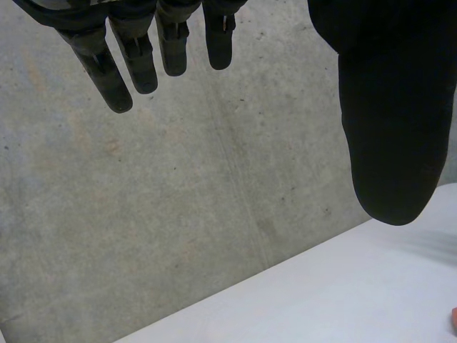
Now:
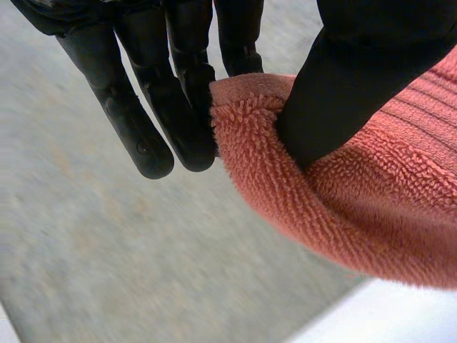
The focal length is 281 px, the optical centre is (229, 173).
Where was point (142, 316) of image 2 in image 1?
[93, 247]
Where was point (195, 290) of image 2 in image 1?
[148, 233]
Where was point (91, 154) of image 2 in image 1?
[70, 81]
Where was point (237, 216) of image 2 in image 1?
[201, 175]
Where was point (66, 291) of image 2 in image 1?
[21, 209]
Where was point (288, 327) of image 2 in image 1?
[224, 280]
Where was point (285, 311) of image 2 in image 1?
[224, 266]
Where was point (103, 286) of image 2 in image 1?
[59, 211]
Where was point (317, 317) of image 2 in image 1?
[250, 276]
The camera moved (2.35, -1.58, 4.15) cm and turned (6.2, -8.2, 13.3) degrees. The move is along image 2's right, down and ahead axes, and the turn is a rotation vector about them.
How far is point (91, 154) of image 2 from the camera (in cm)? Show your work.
Same point in image 1: (70, 81)
Lens distortion: small
With the camera's turn undone = (70, 81) rotated by (-6.2, 8.2, -13.3) degrees = (110, 149)
Disparity in x = 110 - 91 = 19 px
Pixels from centre = 110 - 229 = -119 px
Depth = (focal length * move right - pixels from centre * move ahead) / disparity = (281 * 2.35 - (-119) * 4.15) / 19 = (660.35 - (-493.85)) / 19 = 1154.2 / 19 = 60.7 cm
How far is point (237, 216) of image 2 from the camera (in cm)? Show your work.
Same point in image 1: (201, 175)
Lens distortion: small
With the camera's turn undone = (201, 175) rotated by (-6.2, 8.2, -13.3) degrees = (246, 207)
Disparity in x = 246 - 237 = 9 px, too small to triangulate
Depth by eye: about 62.9 cm
